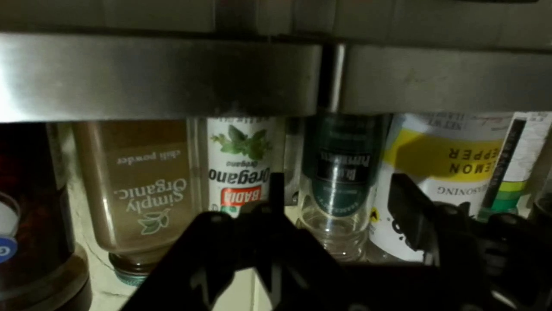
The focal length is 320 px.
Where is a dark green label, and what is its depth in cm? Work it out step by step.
Position in the image: (338, 189)
Endpoints: (303, 160), (377, 167)
Span in the image = sqrt((377 - 303)**2 + (167 - 160)**2) = 74 px
Actual span ~ 3.9 cm
Depth = focal length * actual span / span in the image = 320 * 3.9 / 74 = 16.9 cm
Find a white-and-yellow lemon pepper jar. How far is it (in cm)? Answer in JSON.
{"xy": [435, 172], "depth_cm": 16.5}
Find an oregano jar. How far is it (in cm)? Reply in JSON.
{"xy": [239, 172], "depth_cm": 15.6}
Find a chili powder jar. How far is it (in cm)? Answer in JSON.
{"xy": [142, 181], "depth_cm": 13.5}
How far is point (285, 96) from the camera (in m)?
0.11
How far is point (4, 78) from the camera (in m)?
0.09
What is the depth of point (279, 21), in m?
0.18
